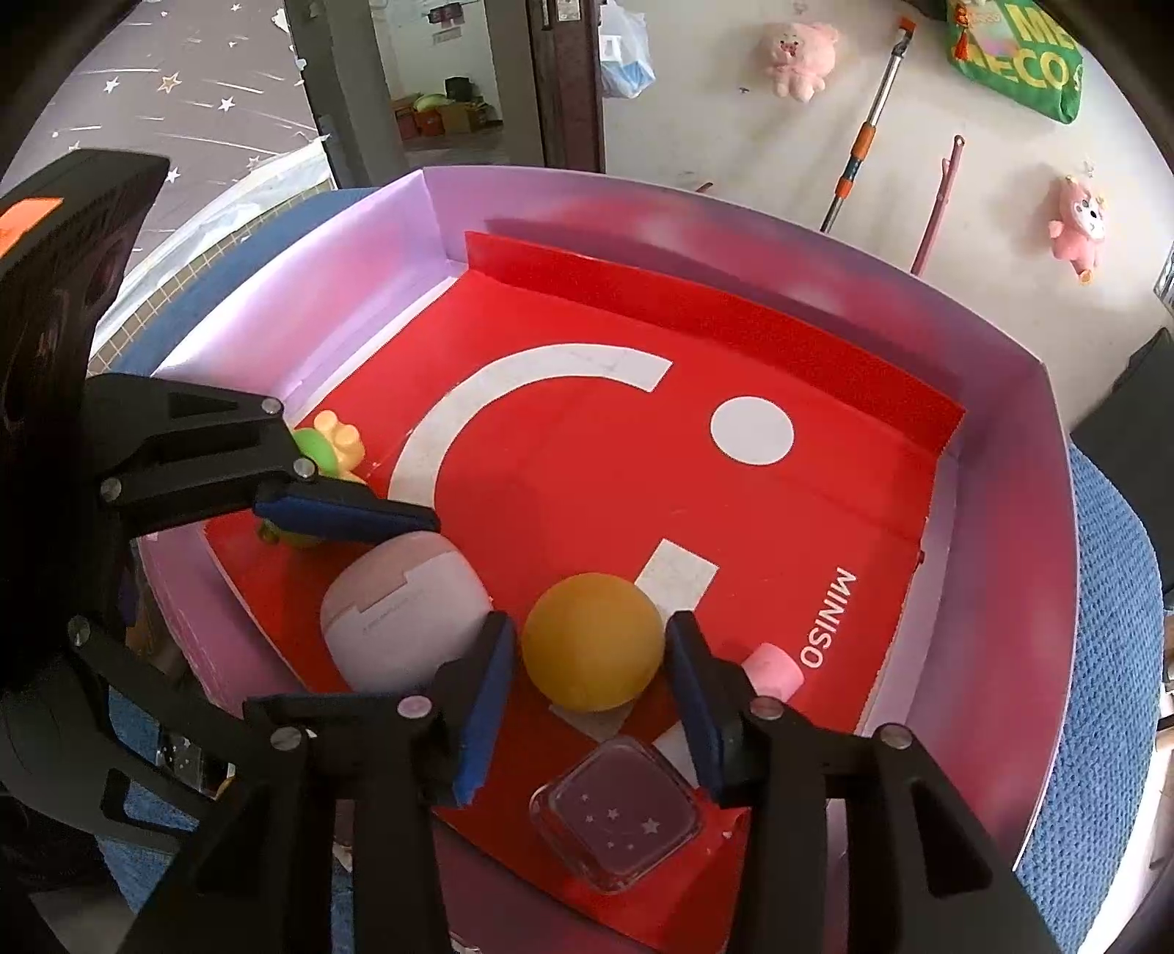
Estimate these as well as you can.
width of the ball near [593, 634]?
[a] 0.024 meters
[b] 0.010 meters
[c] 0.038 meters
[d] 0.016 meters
c
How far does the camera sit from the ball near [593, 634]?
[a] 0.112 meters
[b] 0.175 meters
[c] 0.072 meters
a
